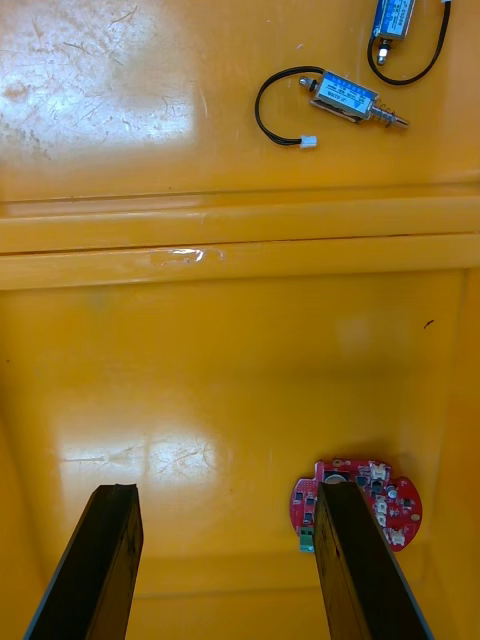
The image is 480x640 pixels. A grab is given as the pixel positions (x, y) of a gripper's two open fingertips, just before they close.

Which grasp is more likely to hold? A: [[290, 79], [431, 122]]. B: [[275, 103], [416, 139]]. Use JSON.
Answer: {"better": "A", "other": "slips"}

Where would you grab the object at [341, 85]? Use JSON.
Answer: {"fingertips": [[346, 142], [377, 74]]}

